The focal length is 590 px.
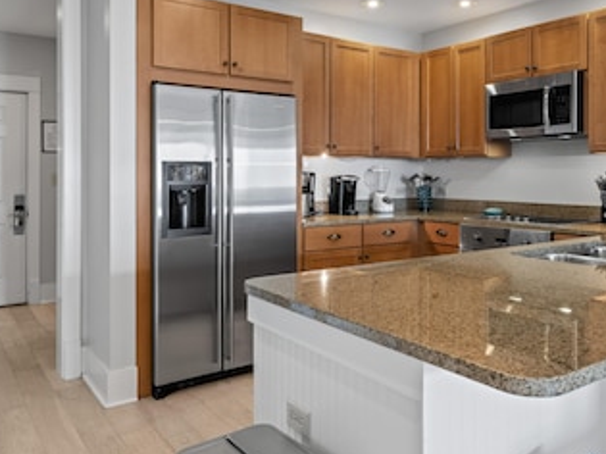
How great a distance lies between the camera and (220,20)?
3.54 m

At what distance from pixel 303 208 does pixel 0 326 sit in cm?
277

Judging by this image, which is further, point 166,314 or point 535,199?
point 535,199

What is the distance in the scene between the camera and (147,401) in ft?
11.4

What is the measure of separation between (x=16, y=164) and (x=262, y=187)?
10.4 feet

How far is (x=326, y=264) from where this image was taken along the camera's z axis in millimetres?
4066

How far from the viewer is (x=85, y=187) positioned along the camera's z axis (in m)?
3.73

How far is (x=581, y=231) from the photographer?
3377mm

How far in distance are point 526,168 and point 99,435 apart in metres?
3.34

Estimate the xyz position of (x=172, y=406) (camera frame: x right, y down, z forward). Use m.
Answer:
(-0.67, 0.94, 3.36)

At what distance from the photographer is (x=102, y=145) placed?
338 cm

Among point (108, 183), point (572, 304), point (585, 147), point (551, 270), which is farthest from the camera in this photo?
point (585, 147)

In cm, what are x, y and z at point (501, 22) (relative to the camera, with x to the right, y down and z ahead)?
(160, -165, 443)

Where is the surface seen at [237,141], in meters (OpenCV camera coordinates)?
(-0.38, -0.53, 3.60)

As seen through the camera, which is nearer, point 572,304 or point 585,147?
point 572,304

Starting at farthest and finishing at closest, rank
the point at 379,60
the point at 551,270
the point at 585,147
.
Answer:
the point at 379,60
the point at 585,147
the point at 551,270

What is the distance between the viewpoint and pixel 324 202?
4.92m

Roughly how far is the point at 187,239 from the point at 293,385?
6.66 feet

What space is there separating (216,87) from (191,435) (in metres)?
1.92

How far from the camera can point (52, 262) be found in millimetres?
6000

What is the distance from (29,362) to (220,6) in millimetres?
2618

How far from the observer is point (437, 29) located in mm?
5044
